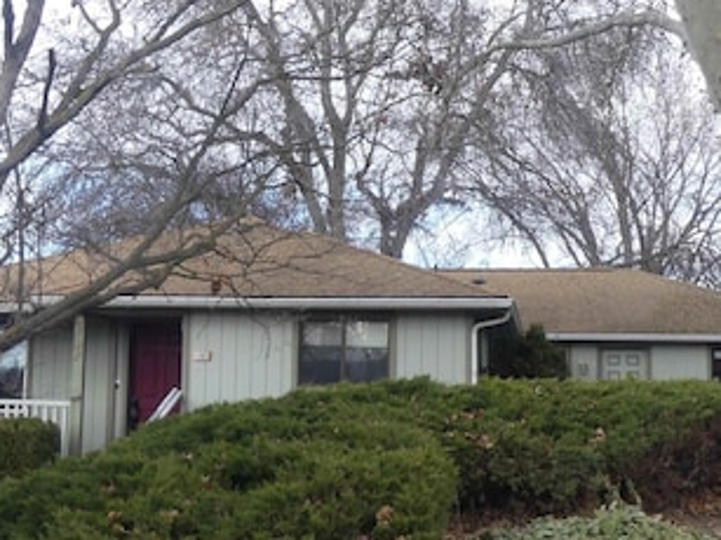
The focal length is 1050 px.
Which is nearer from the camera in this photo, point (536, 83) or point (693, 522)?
point (693, 522)

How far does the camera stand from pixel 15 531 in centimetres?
543

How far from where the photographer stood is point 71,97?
16.7 feet

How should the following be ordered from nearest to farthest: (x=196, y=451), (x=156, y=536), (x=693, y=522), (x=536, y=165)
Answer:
(x=156, y=536)
(x=196, y=451)
(x=693, y=522)
(x=536, y=165)

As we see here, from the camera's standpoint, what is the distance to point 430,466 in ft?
19.5

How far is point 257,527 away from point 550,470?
2.79 meters

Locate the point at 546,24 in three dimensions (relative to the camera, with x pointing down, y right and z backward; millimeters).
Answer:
(-2818, 2133, -12033)

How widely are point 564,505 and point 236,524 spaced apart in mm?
3078

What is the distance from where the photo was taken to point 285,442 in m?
6.22

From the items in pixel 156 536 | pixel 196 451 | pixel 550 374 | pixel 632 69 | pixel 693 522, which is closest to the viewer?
pixel 156 536

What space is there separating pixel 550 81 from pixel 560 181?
14.5 metres

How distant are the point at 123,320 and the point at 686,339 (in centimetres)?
934

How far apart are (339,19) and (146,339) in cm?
736

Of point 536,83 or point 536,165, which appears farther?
point 536,165

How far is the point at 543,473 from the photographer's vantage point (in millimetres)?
7286

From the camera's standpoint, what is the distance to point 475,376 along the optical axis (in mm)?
13870

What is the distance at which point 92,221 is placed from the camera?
24.8 feet

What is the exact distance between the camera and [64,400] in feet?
46.8

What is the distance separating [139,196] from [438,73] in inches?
91.2

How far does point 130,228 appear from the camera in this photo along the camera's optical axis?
25.1 feet

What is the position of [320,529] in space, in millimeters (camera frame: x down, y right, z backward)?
(1302, -200, -5224)

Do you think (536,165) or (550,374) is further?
(536,165)

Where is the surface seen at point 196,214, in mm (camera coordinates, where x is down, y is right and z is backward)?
(-418, -1248, -7962)
